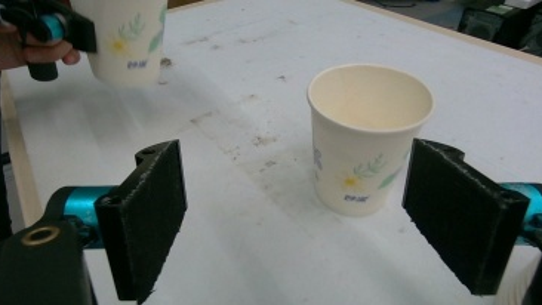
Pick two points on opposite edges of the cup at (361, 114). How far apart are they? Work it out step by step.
Real size ≈ 9.5 cm
Edges: (318, 197), (386, 68)
Apparent size = √((386 − 318)² + (197 − 68)²) = 146 px
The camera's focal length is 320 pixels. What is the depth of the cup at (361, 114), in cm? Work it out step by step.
Distance = focal length × real size ÷ apparent size = 320 × 9.5 ÷ 146 = 20.8 cm
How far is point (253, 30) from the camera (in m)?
0.471
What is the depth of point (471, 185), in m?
0.080
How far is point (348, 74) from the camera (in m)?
0.210
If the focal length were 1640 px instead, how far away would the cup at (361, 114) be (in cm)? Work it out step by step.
Distance = focal length × real size ÷ apparent size = 1640 × 9.5 ÷ 146 = 106.7 cm
